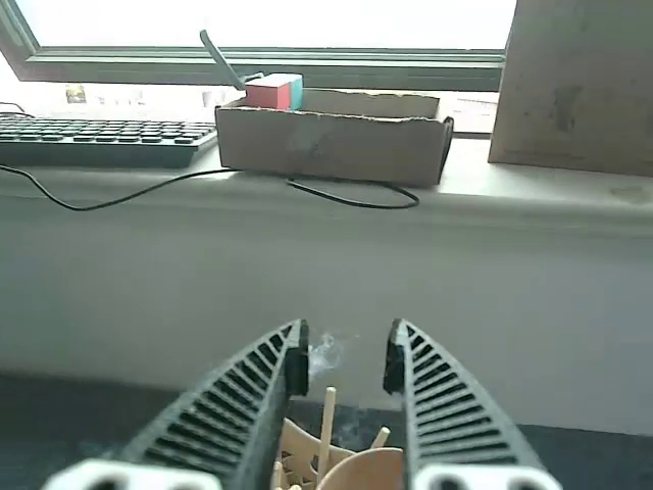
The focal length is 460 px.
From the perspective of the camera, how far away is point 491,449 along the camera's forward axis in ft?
0.27

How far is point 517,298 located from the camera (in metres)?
0.41

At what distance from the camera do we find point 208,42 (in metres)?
0.64

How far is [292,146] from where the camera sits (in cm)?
35.5

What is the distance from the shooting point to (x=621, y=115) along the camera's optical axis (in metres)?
0.37

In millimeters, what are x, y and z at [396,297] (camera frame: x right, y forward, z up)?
(54, 431, -49)

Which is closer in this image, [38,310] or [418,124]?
[418,124]

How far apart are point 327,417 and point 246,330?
22.7cm

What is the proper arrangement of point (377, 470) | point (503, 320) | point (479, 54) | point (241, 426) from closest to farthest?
point (241, 426)
point (377, 470)
point (503, 320)
point (479, 54)

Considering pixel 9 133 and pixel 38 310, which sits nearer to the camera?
pixel 9 133

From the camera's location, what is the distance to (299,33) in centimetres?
68.6

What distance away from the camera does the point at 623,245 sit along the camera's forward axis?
37.1 centimetres

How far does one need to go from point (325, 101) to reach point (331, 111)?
1.1 centimetres

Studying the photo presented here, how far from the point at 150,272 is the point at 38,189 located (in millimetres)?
120

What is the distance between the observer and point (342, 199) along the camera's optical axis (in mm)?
355

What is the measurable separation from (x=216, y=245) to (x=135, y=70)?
1.520 feet

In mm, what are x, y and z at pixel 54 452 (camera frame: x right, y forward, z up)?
(-285, 461, -208)

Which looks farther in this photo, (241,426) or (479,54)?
(479,54)

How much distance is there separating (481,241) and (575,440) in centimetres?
24.9

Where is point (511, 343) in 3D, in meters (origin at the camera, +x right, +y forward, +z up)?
(0.164, 0.437, -0.093)

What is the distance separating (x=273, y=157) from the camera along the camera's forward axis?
364 mm

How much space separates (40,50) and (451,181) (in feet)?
2.48

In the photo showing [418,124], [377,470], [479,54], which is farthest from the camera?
[479,54]
